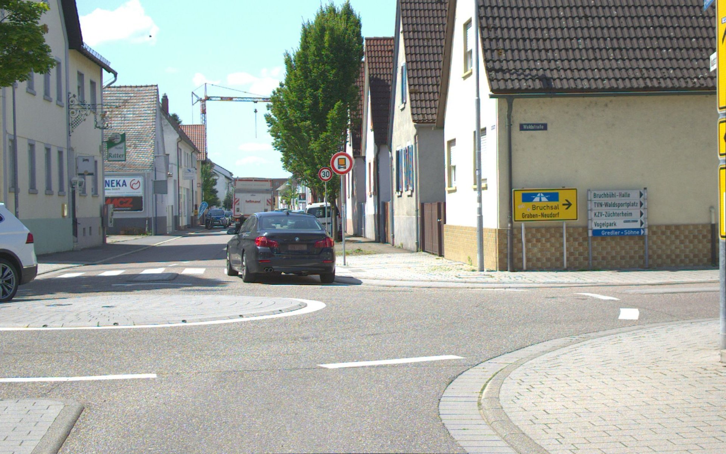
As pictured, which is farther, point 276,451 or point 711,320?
point 711,320

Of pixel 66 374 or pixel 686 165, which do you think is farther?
pixel 686 165

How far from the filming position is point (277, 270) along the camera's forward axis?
25402mm

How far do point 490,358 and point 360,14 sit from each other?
1739 inches

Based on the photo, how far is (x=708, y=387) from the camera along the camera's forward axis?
403 inches

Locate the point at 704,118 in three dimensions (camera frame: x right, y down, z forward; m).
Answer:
(7.41, -2.22, 27.91)

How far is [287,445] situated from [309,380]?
9.45 ft

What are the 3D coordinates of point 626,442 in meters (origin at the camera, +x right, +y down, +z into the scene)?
(1.66, 1.37, 8.09)

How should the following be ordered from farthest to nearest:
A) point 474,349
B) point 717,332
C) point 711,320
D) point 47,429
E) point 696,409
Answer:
point 711,320 > point 717,332 > point 474,349 > point 696,409 > point 47,429

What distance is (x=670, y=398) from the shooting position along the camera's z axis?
9.77 metres

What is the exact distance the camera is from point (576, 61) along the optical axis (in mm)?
28072

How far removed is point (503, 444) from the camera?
325 inches

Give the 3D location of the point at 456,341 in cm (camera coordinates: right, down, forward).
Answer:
(104, 127, 1401)

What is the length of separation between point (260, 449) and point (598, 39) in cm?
2199

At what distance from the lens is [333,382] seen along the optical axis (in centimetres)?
1093

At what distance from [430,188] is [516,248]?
1397 centimetres

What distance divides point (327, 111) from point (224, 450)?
4669 centimetres

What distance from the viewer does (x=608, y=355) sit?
12.4 meters

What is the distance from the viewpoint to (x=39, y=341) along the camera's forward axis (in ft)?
46.6

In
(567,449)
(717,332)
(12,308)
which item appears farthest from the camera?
(12,308)

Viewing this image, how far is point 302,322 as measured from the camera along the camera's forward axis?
52.3 ft

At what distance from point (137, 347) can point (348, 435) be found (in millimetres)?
5427
